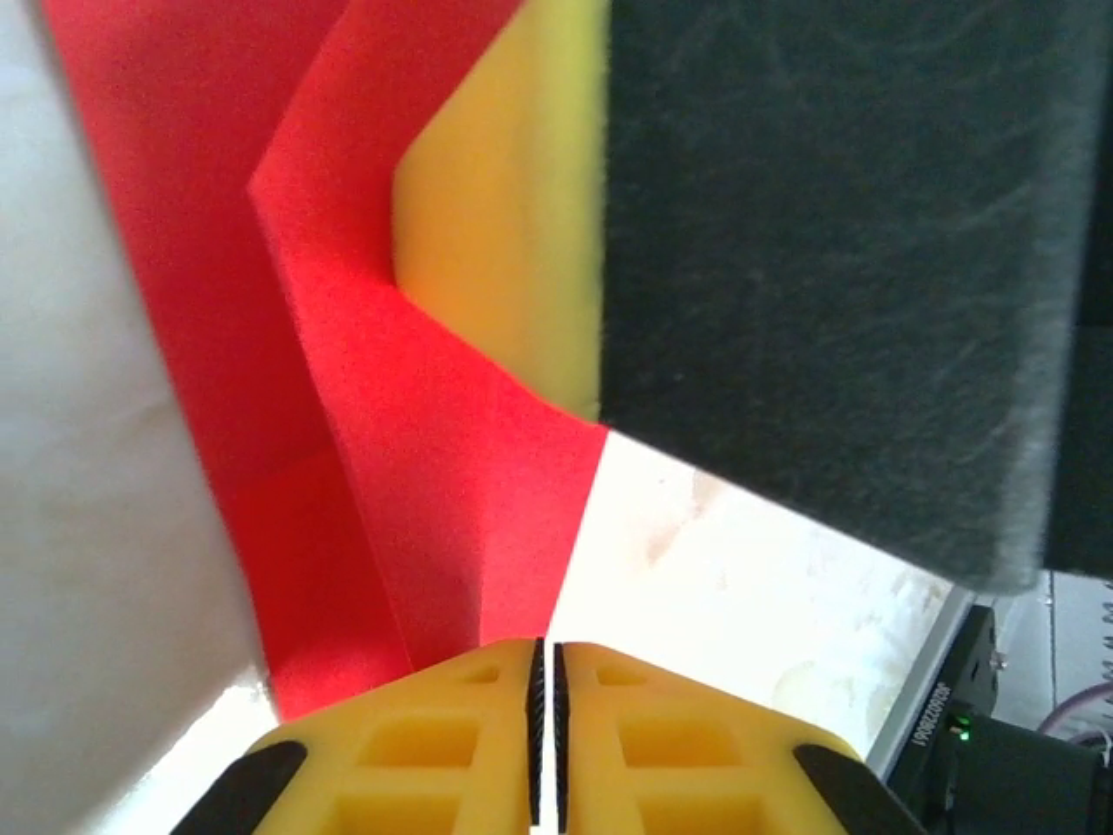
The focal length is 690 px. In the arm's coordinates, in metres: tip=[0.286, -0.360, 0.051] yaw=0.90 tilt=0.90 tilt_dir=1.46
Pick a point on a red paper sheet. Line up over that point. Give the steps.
Red paper sheet: pixel (400, 491)
Going straight down, the gripper lands at: (405, 618)
Error right in the image ≈ -0.002 m
Error up in the image ≈ 0.022 m
Image right, in the arm's axes = (cos(yaw), sin(yaw)) = (cos(0.90), sin(0.90)) = (0.622, 0.783)
Image up, in the arm's axes = (-sin(yaw), cos(yaw)) = (-0.783, 0.622)
Move = error right × image right + error up × image up = -0.002 × (0.622, 0.783) + 0.022 × (-0.783, 0.622) = (-0.018, 0.012) m
Goal = tip + move = (0.286, -0.360) + (-0.018, 0.012) = (0.268, -0.348) m
Distance to move = √((-0.018)² + 0.012²) = 0.022 m
Already lined up (within 0.02 m)? 0.022 ≥ 0.02, so no
